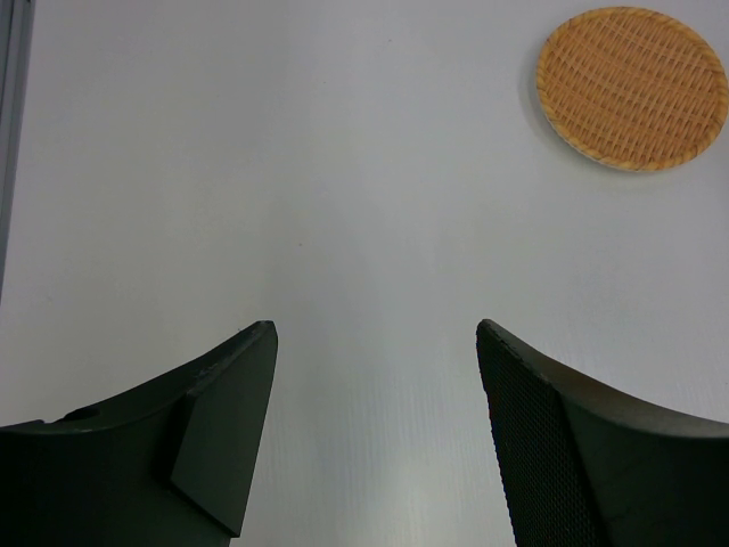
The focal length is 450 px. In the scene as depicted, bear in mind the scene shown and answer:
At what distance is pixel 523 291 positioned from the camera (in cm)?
38.4

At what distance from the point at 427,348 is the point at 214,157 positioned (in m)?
0.26

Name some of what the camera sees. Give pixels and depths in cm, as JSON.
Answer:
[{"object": "woven mat", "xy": [632, 86], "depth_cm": 42.5}]

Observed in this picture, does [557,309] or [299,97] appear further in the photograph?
[299,97]

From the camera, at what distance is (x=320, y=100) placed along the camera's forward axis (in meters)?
0.43

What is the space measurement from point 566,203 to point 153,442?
40.7 cm

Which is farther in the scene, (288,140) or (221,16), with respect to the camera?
(221,16)

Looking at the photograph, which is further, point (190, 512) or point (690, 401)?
point (690, 401)

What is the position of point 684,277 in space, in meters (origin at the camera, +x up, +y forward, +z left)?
(-0.003, 0.386, -0.275)

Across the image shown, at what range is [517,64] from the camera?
0.44 metres

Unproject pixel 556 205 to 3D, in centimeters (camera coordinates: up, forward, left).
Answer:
(6.2, 40.3, -17.0)

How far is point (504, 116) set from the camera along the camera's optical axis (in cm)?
42.6

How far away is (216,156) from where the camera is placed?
0.42 metres

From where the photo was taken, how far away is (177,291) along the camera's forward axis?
0.38 m

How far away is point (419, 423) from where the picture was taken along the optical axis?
1.172 feet

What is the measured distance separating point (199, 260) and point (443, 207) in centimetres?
22.2

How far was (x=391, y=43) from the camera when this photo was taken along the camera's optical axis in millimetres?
448

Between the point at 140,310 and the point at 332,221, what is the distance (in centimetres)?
18.2
